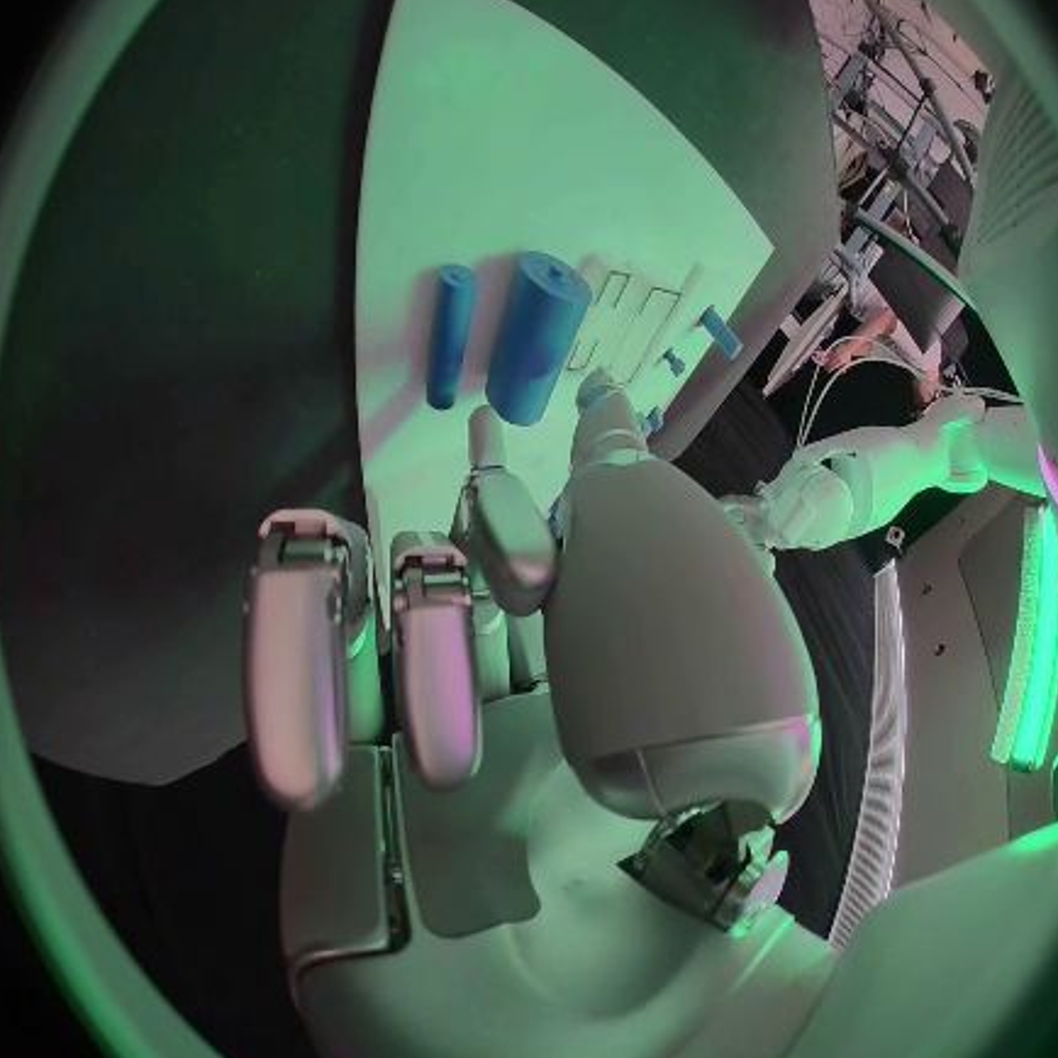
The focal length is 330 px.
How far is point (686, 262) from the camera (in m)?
0.201
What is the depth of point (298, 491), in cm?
12.5
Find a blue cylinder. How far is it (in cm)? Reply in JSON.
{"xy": [544, 303], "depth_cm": 11.6}
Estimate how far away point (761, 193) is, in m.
0.194
